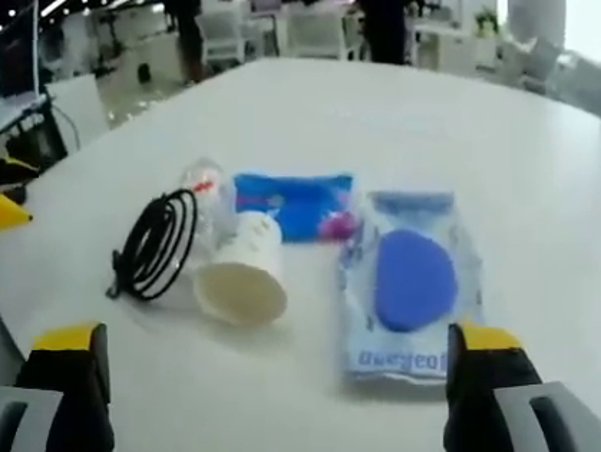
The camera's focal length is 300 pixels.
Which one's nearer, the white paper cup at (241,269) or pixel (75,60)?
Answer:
the white paper cup at (241,269)
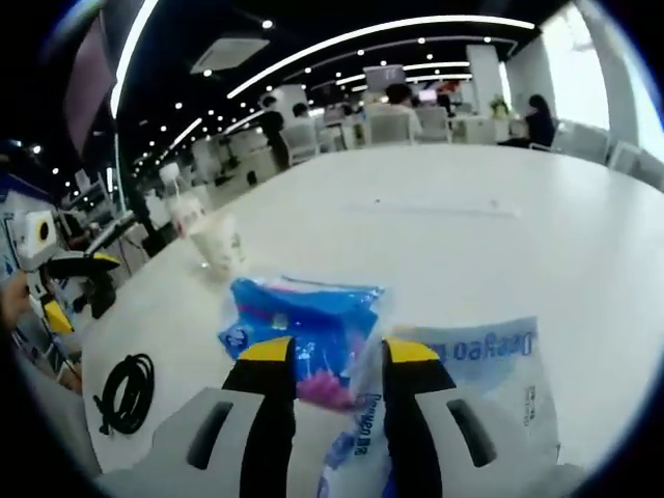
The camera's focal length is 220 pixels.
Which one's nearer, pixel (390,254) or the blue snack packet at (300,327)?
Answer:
the blue snack packet at (300,327)
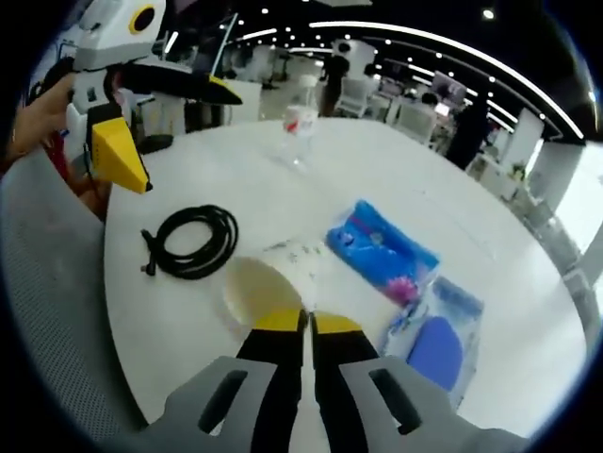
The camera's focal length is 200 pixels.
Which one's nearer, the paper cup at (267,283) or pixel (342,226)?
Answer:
the paper cup at (267,283)
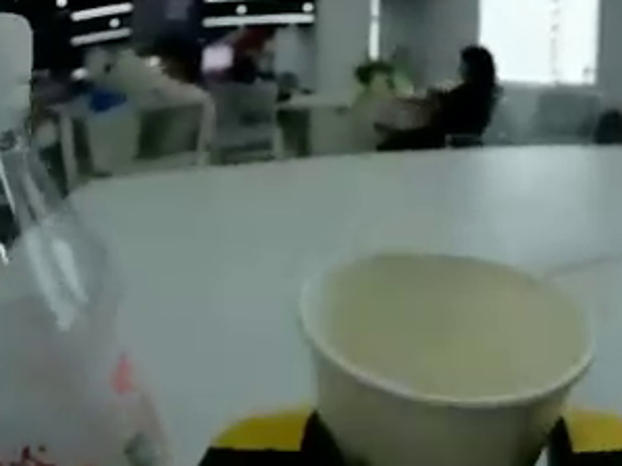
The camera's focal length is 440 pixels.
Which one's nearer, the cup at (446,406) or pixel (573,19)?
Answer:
the cup at (446,406)
